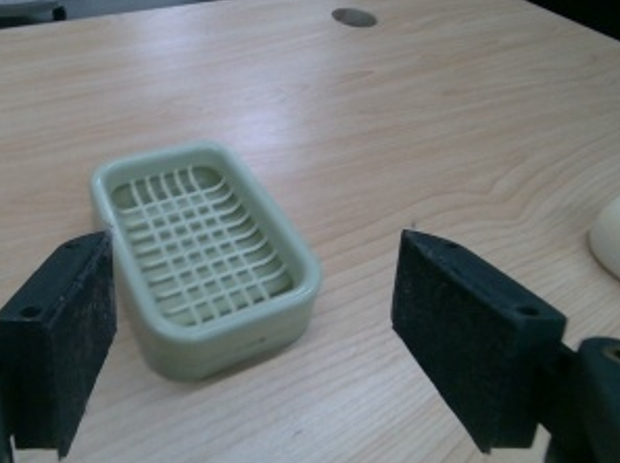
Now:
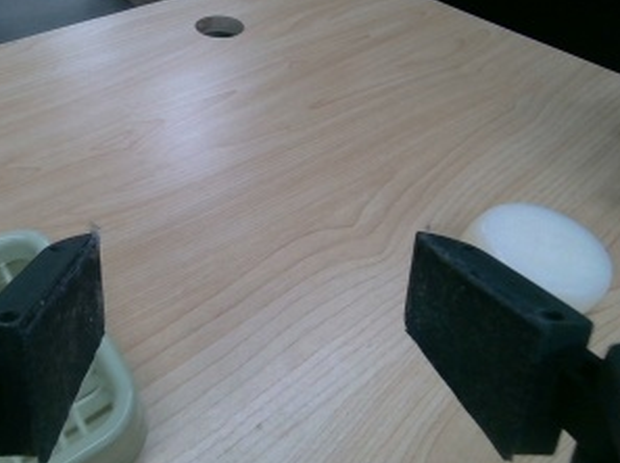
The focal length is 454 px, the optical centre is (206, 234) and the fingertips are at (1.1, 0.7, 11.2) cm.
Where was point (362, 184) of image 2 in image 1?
[495, 161]
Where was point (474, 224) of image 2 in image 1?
[607, 210]
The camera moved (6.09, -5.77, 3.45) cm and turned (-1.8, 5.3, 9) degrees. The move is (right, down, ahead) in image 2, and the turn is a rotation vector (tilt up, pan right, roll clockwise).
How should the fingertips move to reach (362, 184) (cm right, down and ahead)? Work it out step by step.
Same point in image 1: (495, 161)
Lens distortion: small
Corrected for the turn = (495, 161) rotated by (1.8, -5.3, -9) degrees = (426, 111)
Disparity in y = 111 − 184 = -73 px
Pixels from centre = 111 − 234 = -123 px
Depth = (focal length × move down − pixels from centre × move ahead) / disparity = (454 × (-5.77) − (-123) × 3.45) / (-73) = (-2619.58 − (-424.35)) / (-73) = -2195.23 / (-73) = 30.1 cm
Right of the camera = (x − centre x) × depth / focal length = (362 − 206) × 30.1 / 454 = 10.3 cm
Down from the camera = (y − centre y) × depth / focal length = (184 − 234) × 30.1 / 454 = -3.3 cm
From the fingertips = (right, down, depth) − fingertips = (10.3, -3.3, 30.1) − (1.1, 0.7, 11.2) = (9.2, -4.0, 18.9) cm
Is that point where the fingertips would close? no
